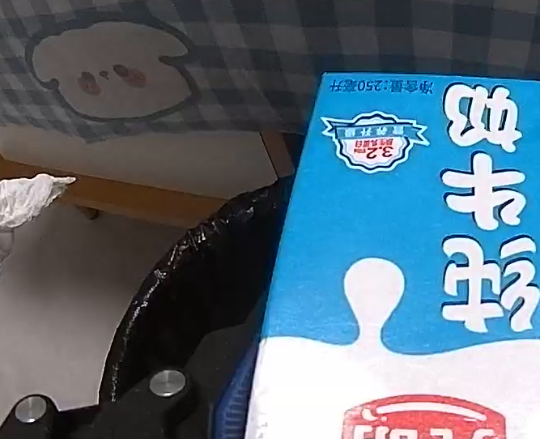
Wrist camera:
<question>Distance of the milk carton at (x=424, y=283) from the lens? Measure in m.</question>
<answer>0.093 m</answer>
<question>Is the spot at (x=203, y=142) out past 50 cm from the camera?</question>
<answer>No</answer>
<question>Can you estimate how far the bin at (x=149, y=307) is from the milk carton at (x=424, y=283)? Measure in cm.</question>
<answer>22.2 cm</answer>
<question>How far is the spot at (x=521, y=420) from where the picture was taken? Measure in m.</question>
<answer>0.072 m</answer>
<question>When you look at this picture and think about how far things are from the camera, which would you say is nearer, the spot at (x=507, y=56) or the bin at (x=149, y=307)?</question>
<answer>The spot at (x=507, y=56)</answer>
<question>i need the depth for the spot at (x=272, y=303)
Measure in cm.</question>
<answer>9.8 cm</answer>
